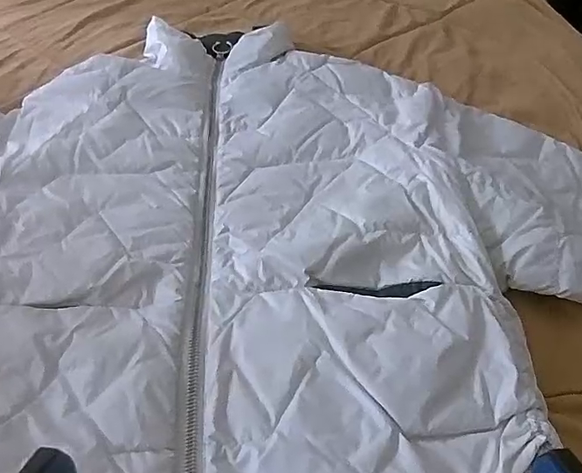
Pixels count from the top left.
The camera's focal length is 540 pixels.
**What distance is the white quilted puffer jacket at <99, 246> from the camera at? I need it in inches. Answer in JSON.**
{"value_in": 18.0}

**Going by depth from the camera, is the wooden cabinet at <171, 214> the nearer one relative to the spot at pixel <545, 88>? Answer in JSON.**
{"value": null}

